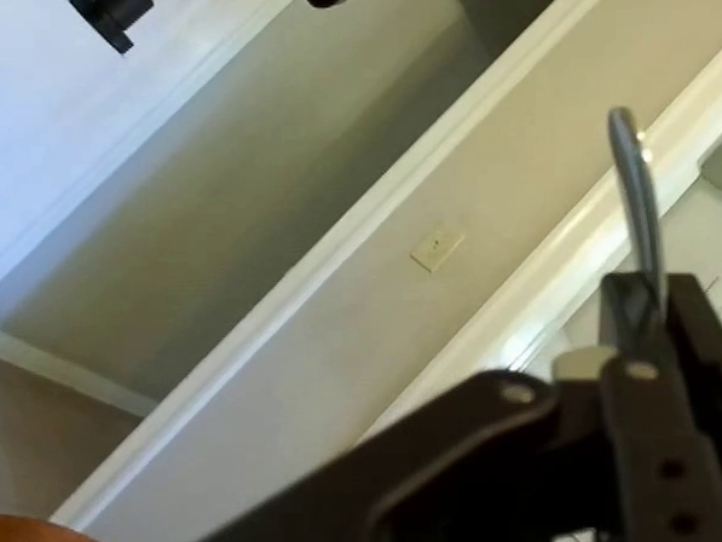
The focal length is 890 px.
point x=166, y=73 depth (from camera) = 266 cm
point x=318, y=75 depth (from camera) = 301 cm
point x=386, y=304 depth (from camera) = 212 cm
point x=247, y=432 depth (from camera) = 217 cm
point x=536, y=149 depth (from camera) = 207 cm
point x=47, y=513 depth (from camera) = 249 cm
